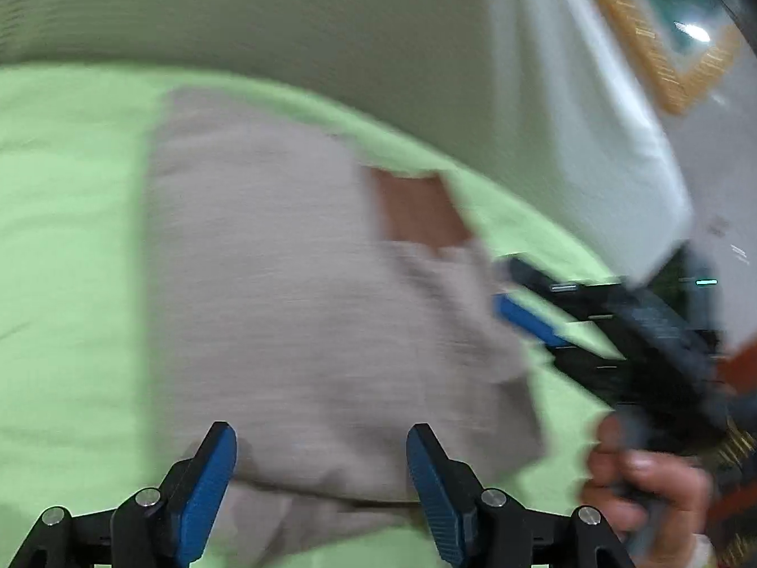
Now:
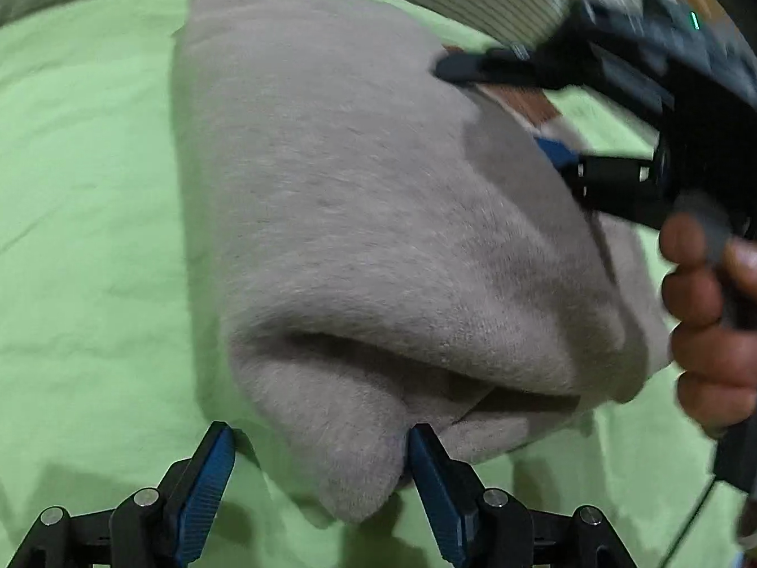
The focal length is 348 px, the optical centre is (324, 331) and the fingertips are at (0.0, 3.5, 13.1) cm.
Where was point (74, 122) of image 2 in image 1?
[53, 220]
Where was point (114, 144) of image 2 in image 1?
[86, 256]
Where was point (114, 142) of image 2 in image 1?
[87, 253]
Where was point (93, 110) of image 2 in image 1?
[72, 214]
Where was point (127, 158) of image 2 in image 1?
[97, 274]
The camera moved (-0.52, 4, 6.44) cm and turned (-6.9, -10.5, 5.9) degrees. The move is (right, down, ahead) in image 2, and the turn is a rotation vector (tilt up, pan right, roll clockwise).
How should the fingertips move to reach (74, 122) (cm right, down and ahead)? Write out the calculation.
Match in image 1: (53, 220)
Lens distortion: too large to triangulate
Depth ≈ 13.7 cm
Right of the camera ≈ -14.8 cm
Down from the camera ≈ -12.4 cm
From the fingertips = (right, down, depth) - fingertips = (-14.8, -12.4, 13.7) - (0.0, 3.5, 13.1) = (-14.8, -15.9, 0.6) cm
Between the fingers? no
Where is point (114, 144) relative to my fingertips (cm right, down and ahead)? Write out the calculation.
Match in image 1: (86, 256)
Lens distortion: too large to triangulate
Depth ≈ 13.8 cm
Right of the camera ≈ -11.0 cm
Down from the camera ≈ -9.8 cm
From the fingertips = (right, down, depth) - fingertips = (-11.0, -9.8, 13.8) - (0.0, 3.5, 13.1) = (-11.0, -13.3, 0.7) cm
Between the fingers? no
